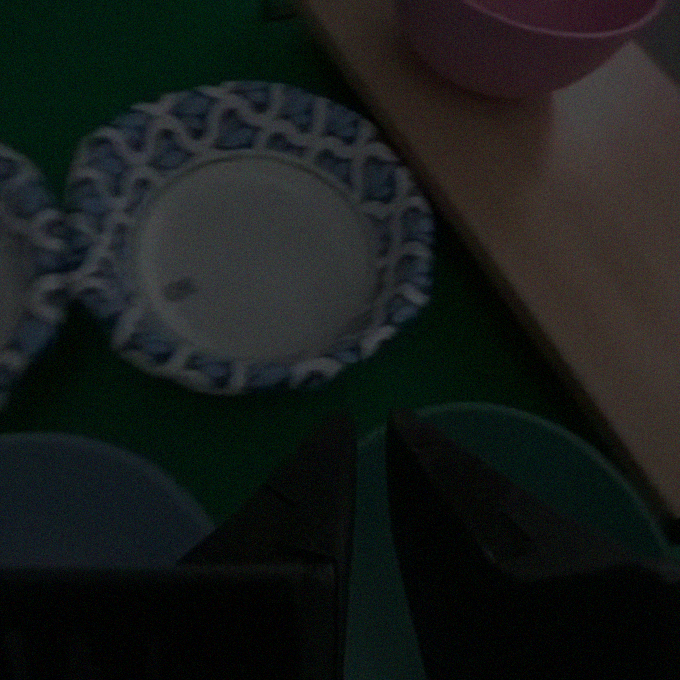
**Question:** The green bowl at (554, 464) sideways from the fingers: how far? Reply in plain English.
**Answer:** It's 8.3 centimeters right.

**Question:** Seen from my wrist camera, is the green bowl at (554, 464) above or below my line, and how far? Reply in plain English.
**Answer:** Just 7.9 centimeters down.

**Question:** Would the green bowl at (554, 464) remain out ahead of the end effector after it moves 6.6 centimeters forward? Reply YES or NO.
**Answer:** YES

